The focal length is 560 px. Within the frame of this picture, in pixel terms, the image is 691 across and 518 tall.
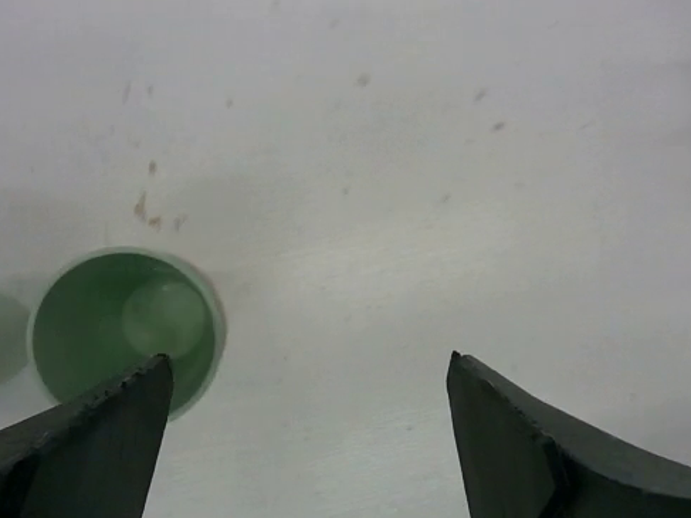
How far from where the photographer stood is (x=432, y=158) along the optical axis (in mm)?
418

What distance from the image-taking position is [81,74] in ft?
1.255

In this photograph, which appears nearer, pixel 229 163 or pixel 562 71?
pixel 229 163

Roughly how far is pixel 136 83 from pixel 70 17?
0.063 m

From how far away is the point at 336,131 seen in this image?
408 mm

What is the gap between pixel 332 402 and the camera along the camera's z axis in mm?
390

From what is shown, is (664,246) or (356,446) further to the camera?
(664,246)

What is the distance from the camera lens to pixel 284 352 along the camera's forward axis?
0.387 meters

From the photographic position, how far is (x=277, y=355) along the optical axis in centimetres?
38.6

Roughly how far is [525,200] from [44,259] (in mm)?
348

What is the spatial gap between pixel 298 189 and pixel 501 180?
0.505 ft

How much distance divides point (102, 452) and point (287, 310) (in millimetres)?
285

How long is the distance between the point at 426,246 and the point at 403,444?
146mm

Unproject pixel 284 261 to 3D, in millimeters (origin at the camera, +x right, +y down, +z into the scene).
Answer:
(-43, 2, 393)

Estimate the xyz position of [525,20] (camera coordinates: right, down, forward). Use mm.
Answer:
(139, -184, 440)

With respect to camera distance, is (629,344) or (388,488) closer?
(388,488)

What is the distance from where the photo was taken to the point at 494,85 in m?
0.431

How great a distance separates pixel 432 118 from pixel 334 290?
14.8cm

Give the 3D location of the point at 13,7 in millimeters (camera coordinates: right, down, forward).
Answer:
(-226, -170, 380)

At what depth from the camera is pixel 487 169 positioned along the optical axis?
424 mm

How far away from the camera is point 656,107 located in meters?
0.452
